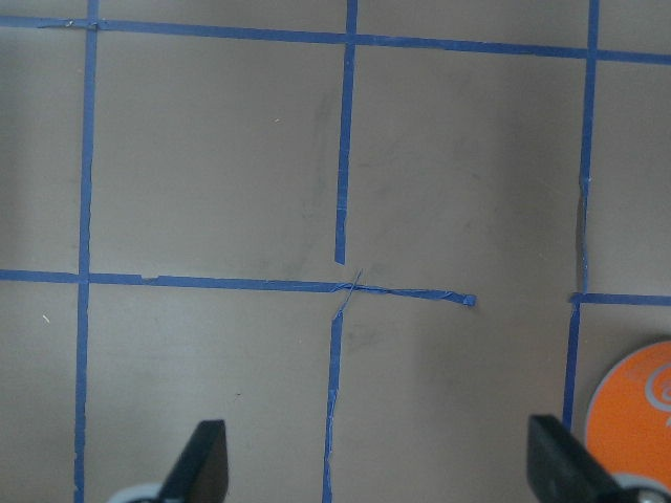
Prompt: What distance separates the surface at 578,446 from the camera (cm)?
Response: About 12 cm

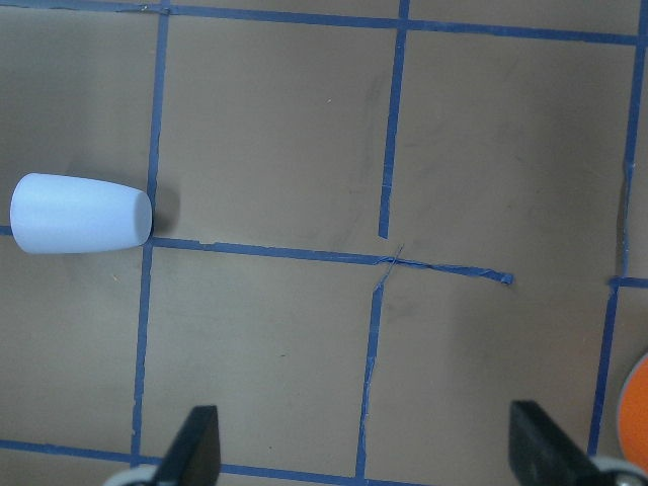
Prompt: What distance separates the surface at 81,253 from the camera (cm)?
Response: About 50 cm

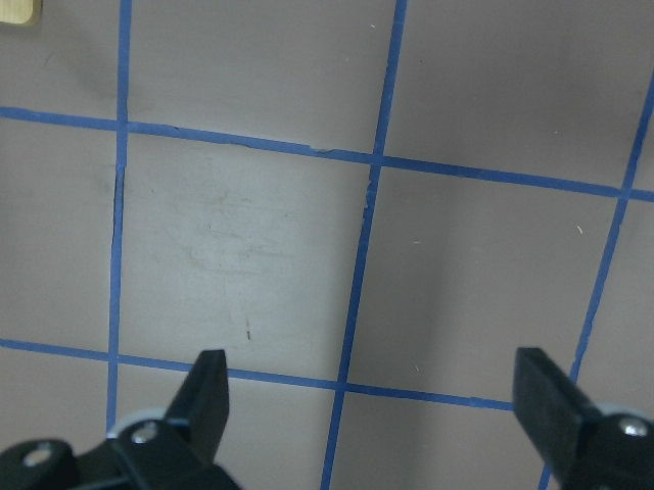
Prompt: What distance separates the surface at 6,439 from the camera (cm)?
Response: About 52 cm

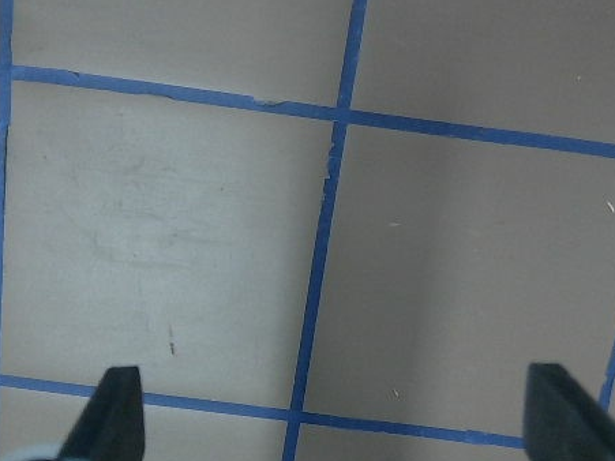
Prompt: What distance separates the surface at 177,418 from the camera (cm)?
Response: About 50 cm

